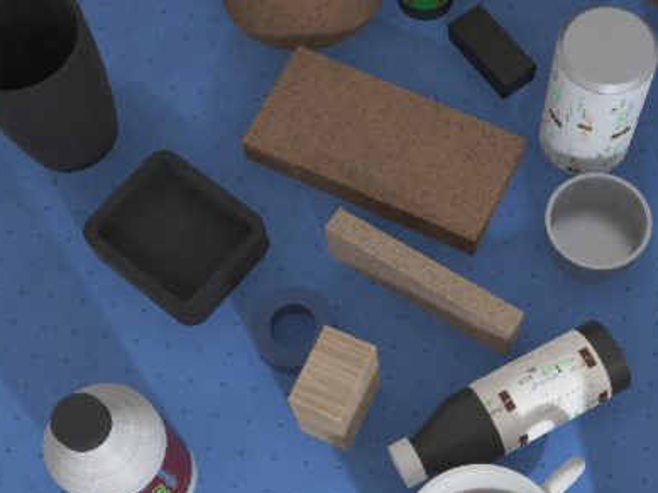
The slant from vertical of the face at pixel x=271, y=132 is 90 degrees.
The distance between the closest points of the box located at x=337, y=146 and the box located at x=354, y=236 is 25 mm.
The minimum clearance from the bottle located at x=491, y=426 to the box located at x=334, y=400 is 26 mm.
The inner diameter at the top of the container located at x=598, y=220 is 66 mm.
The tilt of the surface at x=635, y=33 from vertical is 89 degrees.
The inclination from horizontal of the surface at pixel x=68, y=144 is 84 degrees.
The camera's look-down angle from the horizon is 66 degrees.
